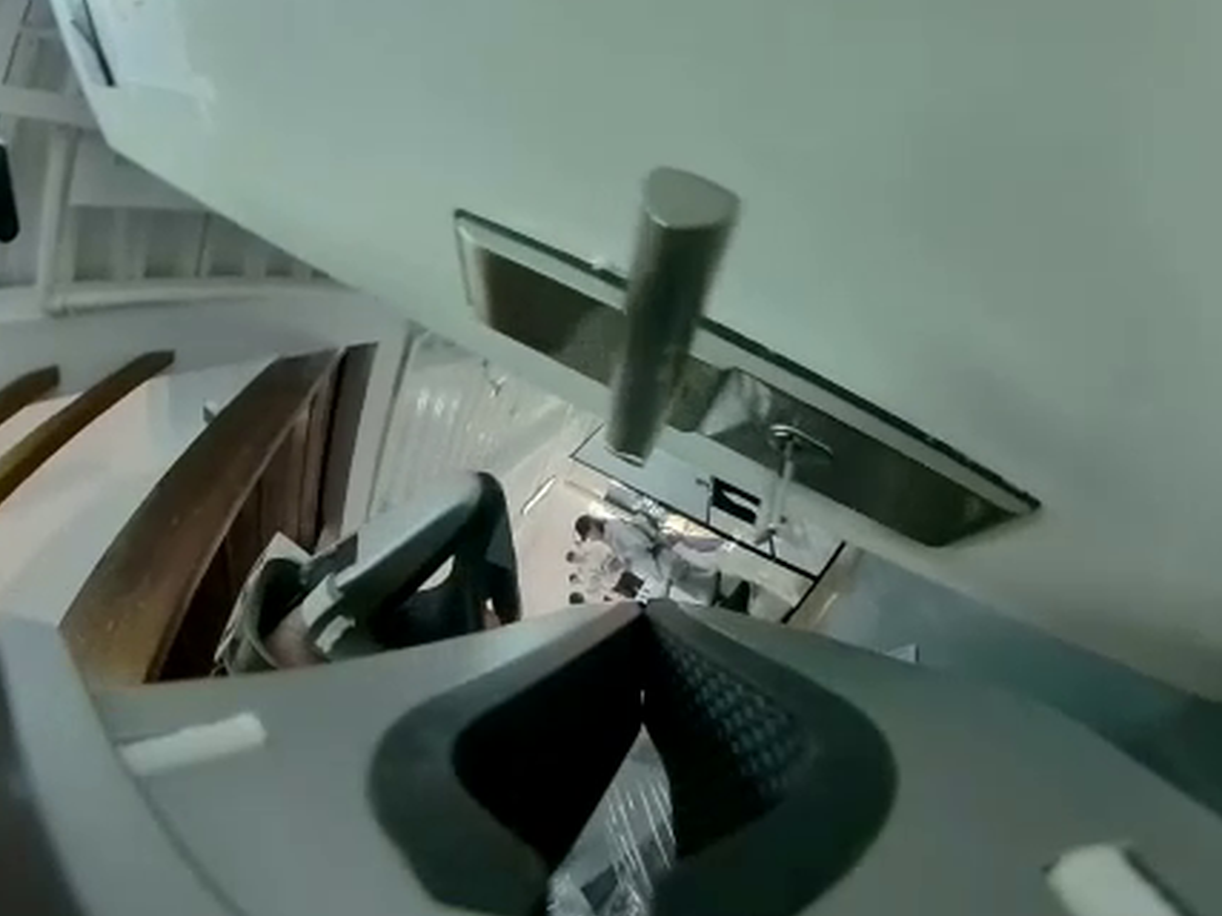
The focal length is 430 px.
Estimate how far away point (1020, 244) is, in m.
0.104
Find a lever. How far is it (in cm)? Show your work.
Position in the image: (665, 316)
Opposite edges: (622, 307), (697, 322)
Apparent size = √((697 − 622)² + (322 − 307)²) = 76 px
Physical size ≈ 2.0 cm
Distance from the camera = focal length × physical size / apparent size = 430 × 2.0 / 76 = 11.3 cm
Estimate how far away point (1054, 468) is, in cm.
15.6
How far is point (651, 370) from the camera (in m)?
0.128
